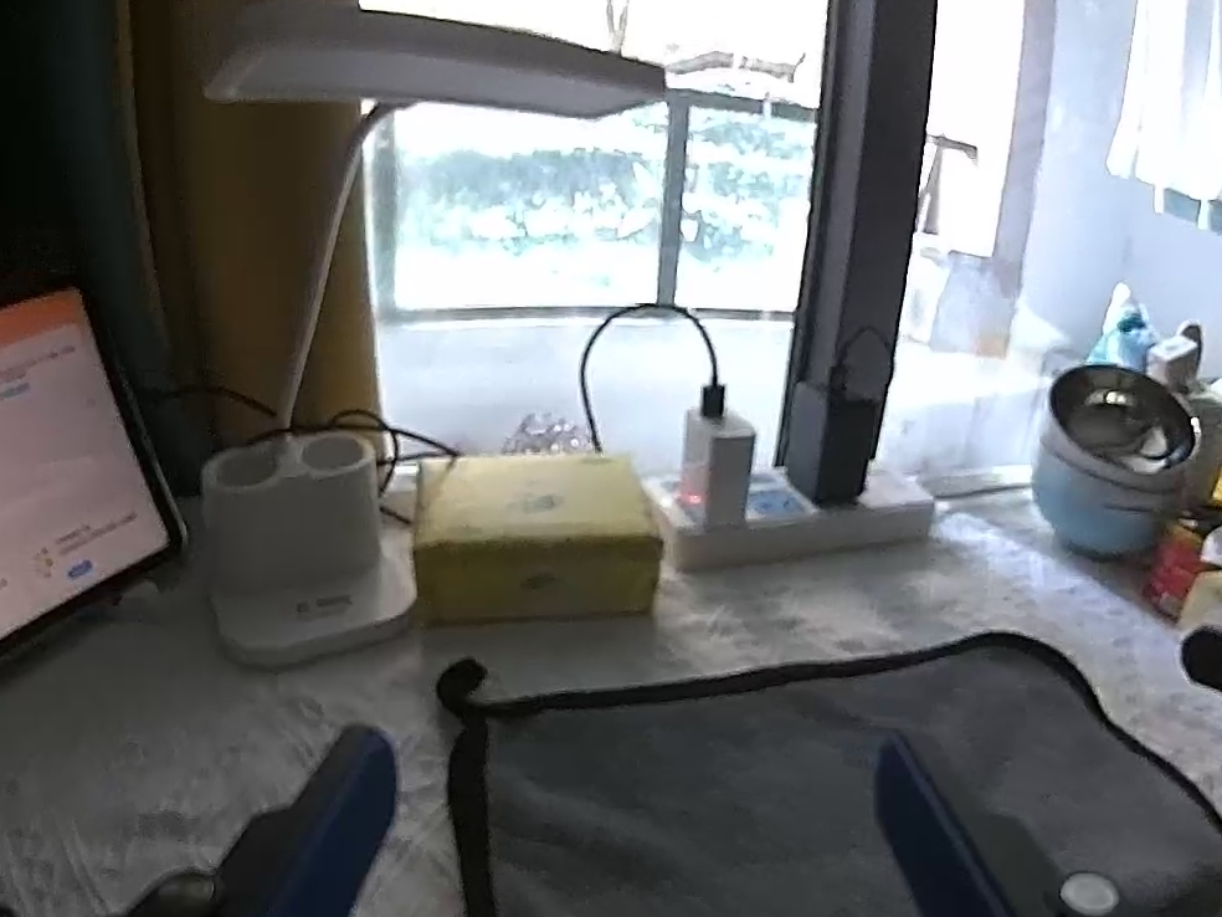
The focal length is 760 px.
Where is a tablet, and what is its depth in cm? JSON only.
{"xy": [3, 461], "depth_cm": 28.5}
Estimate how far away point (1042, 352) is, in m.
0.758
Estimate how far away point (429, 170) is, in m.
0.498
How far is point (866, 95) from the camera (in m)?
0.503
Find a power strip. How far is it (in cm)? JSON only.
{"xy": [893, 511], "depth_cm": 47.4}
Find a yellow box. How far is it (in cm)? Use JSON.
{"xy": [520, 533], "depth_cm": 35.8}
